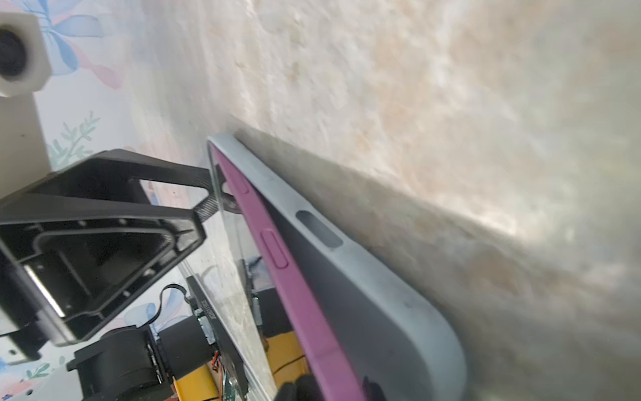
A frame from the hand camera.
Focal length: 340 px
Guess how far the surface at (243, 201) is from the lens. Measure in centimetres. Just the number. 11.8
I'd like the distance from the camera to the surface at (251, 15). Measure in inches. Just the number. 4.6
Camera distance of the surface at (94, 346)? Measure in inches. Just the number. 15.0
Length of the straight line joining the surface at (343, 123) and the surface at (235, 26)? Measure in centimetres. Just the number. 6.8
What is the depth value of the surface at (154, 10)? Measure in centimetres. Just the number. 22.4
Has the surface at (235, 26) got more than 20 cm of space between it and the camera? no
